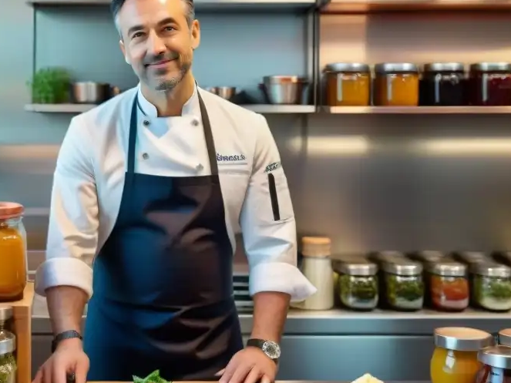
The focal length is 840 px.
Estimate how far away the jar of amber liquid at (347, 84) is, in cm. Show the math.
Edge pixels: (325, 84), (370, 84)
True span ~ 19.8 cm
Span in the image = 370 - 325 = 45 px
Distance from the camera = focal length * true span / span in the image = 840 * 19.8 / 45 = 369.6 cm
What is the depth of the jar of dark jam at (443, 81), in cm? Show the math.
Edge pixels: (420, 84), (466, 84)
True span ~ 19.9 cm
Span in the image = 466 - 420 = 46 px
Distance from the camera = focal length * true span / span in the image = 840 * 19.9 / 46 = 363.4 cm
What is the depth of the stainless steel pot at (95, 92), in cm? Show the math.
Edge pixels: (71, 91), (119, 92)
True span ~ 20.8 cm
Span in the image = sqrt((119 - 71)**2 + (92 - 91)**2) = 48 px
Distance from the camera = focal length * true span / span in the image = 840 * 20.8 / 48 = 364.0 cm
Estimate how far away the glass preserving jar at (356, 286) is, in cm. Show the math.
Edge pixels: (356, 255), (356, 310)
True span ~ 23.0 cm
Span in the image = 310 - 255 = 55 px
Distance from the camera = focal length * true span / span in the image = 840 * 23.0 / 55 = 351.3 cm
